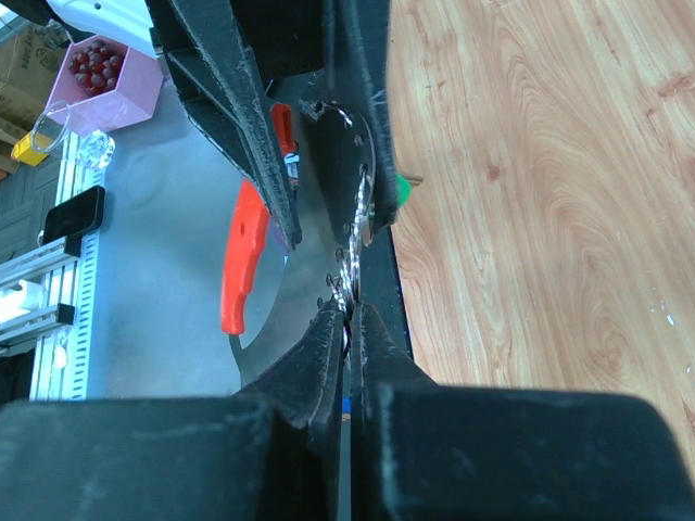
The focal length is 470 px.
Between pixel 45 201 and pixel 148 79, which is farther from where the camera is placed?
pixel 45 201

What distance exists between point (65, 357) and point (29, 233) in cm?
213.6

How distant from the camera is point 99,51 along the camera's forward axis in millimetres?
755

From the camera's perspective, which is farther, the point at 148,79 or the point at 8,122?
the point at 8,122

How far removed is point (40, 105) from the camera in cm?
250.4

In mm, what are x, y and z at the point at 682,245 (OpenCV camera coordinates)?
(268, -12, 370)

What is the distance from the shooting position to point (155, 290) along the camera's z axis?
0.629 m

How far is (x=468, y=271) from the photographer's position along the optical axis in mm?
444

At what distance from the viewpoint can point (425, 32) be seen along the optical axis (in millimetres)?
551

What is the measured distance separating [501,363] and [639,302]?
12.0 centimetres

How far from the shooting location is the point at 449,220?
469 millimetres

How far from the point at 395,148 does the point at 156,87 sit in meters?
0.453

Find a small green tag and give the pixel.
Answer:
(401, 190)

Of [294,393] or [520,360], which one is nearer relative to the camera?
[294,393]

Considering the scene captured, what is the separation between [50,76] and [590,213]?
120.26 inches

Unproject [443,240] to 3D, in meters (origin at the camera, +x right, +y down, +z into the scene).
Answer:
(0.096, -0.020, 0.465)

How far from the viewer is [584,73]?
17.60 inches

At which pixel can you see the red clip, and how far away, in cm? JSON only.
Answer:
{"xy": [241, 255], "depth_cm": 21.0}

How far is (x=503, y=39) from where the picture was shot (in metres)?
0.500
